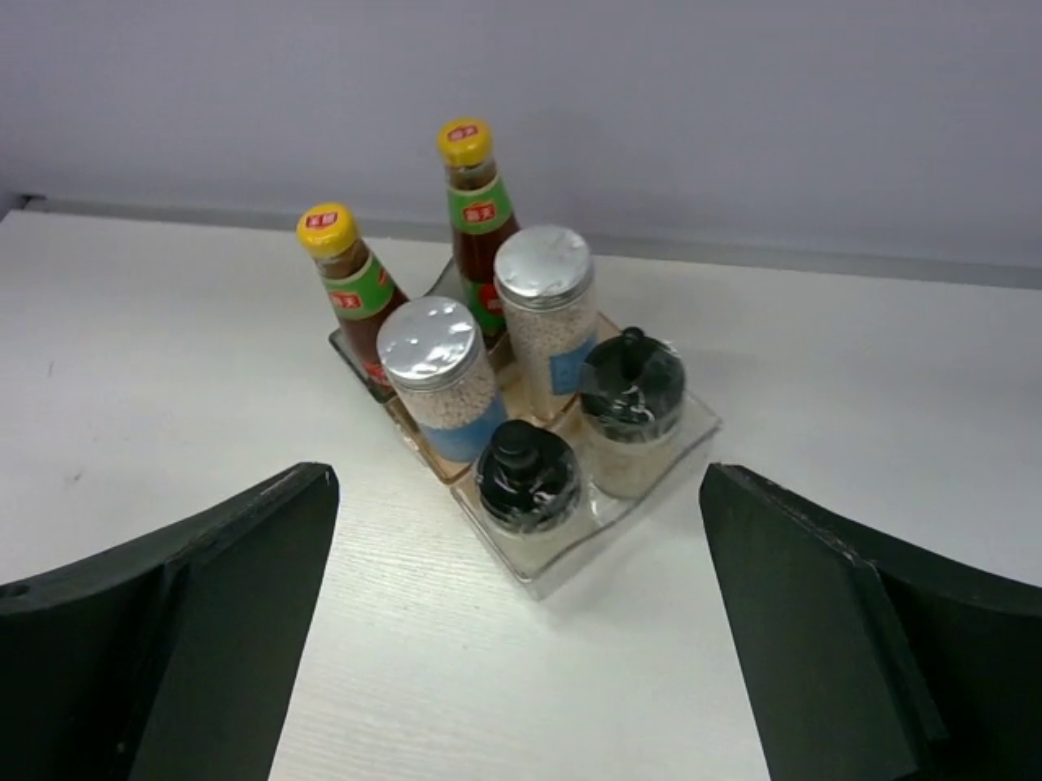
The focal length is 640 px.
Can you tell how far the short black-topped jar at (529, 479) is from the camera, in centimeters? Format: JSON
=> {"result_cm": 33.8}
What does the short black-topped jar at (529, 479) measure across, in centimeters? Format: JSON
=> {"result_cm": 5.4}
